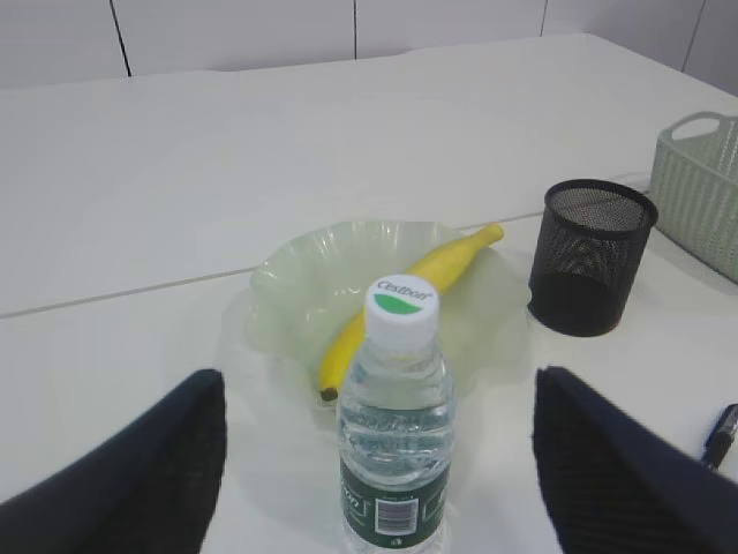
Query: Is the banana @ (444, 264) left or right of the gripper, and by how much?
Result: 5.6 centimeters right.
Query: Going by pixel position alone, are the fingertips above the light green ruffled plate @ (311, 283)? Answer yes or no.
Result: No.
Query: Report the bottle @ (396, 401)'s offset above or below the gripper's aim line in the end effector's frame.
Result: 7.7 centimeters down.
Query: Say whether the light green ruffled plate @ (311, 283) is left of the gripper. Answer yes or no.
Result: Yes.
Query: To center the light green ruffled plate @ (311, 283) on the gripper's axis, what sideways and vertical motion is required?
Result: 5.4 centimeters left / 12.0 centimeters down.
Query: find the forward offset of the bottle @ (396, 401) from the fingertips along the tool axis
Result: About 11.2 centimeters.
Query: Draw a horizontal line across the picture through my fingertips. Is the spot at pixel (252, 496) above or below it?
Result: Below.
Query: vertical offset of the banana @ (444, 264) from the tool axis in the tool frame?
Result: 9.8 centimeters down.
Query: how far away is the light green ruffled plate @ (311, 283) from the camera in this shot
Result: About 48.1 centimeters.
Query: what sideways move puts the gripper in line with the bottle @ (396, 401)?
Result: 0.9 centimeters right.
